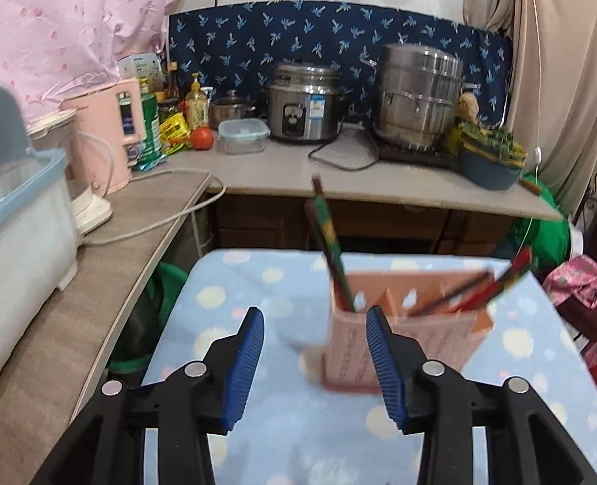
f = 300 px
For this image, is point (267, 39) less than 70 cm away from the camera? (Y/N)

N.

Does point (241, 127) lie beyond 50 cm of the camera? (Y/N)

Y.

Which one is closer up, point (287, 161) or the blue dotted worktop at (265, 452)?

blue dotted worktop at (265, 452)

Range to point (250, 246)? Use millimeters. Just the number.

916

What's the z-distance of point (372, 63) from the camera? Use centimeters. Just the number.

90.0

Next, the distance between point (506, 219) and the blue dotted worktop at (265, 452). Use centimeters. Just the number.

97.7

